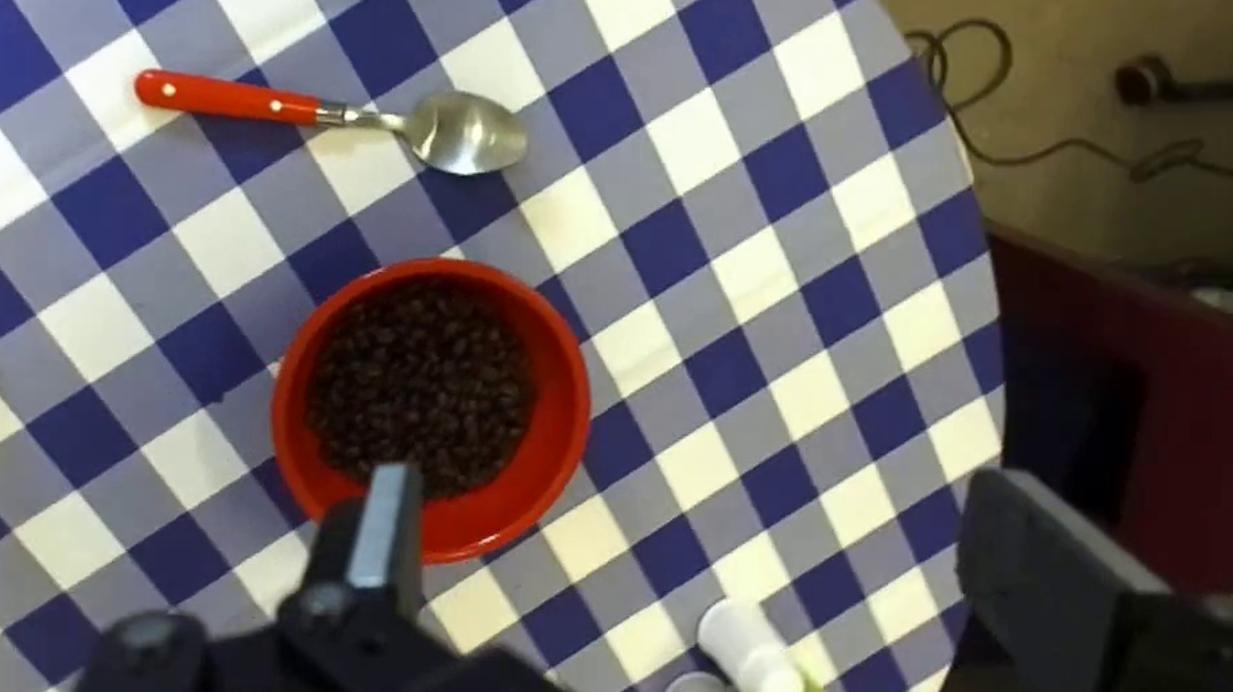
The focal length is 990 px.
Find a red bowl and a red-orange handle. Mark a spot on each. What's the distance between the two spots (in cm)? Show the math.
Red bowl: pixel (473, 521), depth ≈ 53.8 cm
Red-orange handle: pixel (197, 94), depth ≈ 47.7 cm
Offset across the image ≈ 25.1 cm
Depth offset = 53.8 - 47.7 = 6.1 cm
Straight-line distance = √(offset across the image² + depth offset²) = √(25.1² + 6.1²) = 25.8 cm
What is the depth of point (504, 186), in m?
0.528
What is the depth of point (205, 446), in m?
0.536
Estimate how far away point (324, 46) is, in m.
0.493
